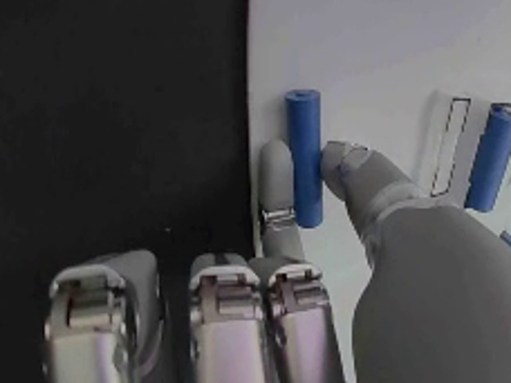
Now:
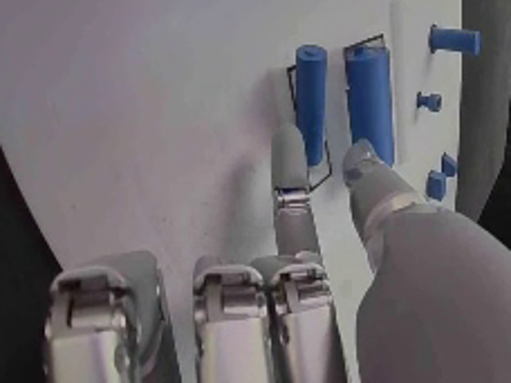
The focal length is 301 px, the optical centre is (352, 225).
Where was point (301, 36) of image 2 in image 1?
[463, 80]
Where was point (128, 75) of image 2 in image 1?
[354, 38]
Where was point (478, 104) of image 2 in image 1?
out of view
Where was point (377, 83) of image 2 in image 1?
[505, 143]
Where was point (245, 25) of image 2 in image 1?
[433, 49]
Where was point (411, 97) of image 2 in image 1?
out of view
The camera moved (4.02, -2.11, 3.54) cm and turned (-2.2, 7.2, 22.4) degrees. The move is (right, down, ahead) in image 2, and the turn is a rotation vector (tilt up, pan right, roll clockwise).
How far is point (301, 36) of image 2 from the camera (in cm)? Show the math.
Same point in image 1: (463, 80)
Lens distortion: too large to triangulate
Depth by eye: about 14.7 cm
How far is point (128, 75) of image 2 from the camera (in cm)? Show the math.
Same point in image 1: (354, 38)
Lens distortion: too large to triangulate
Depth by eye: about 8.7 cm
